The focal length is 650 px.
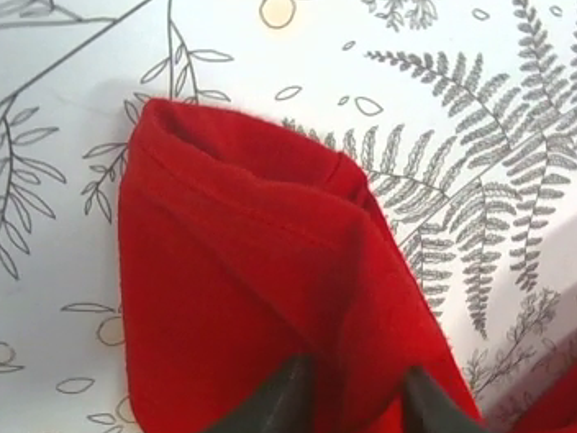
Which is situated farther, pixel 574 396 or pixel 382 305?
pixel 574 396

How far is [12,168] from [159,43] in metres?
0.042

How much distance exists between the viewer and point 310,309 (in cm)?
14.1

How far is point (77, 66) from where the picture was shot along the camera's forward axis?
0.481ft

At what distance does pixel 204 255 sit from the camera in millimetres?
146

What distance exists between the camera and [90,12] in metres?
0.145

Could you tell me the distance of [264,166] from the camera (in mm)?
158

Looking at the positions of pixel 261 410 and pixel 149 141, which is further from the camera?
pixel 149 141

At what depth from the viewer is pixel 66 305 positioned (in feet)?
0.526

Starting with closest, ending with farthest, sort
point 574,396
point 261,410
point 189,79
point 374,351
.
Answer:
point 261,410
point 374,351
point 189,79
point 574,396

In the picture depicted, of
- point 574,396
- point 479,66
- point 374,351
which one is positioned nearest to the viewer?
point 374,351

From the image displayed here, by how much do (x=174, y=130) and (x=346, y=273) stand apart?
51mm

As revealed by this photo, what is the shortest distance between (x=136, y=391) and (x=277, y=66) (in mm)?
88

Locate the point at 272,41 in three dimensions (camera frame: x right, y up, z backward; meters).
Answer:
(-0.003, 0.041, -0.159)

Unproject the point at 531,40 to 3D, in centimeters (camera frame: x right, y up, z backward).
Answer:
(6.9, 5.0, -18.2)

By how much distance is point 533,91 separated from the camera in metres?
0.187

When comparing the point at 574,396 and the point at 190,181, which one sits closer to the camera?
the point at 190,181

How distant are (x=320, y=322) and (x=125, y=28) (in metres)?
0.076

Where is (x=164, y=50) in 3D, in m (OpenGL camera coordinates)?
(-0.027, 0.036, -0.152)

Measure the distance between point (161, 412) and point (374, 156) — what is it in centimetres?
8.7

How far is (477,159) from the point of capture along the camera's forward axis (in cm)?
18.8

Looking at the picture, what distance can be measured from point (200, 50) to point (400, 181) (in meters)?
0.064

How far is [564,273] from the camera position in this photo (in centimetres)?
21.3
